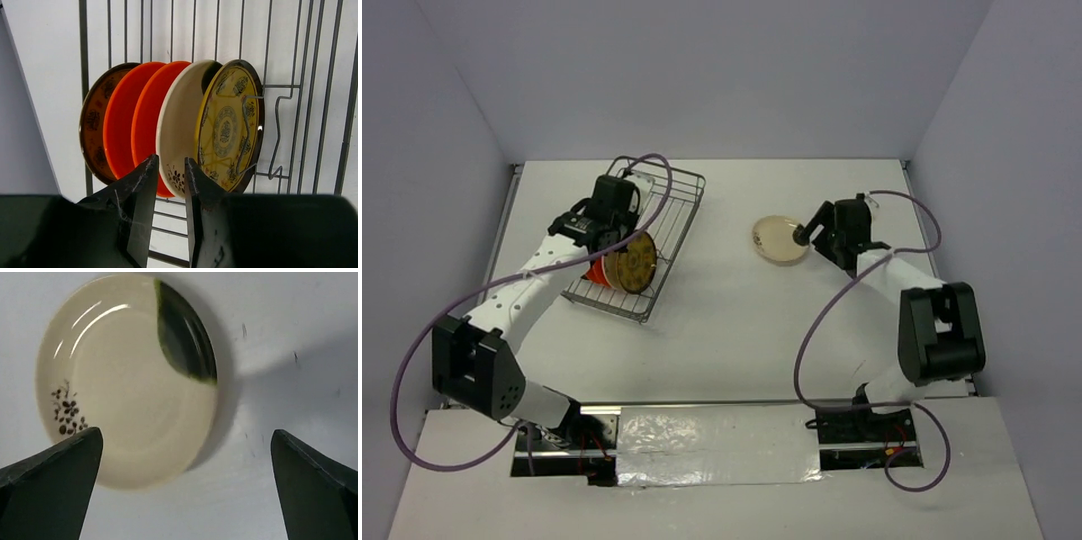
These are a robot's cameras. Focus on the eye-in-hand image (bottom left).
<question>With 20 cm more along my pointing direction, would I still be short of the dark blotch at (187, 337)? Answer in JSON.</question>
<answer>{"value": false}</answer>
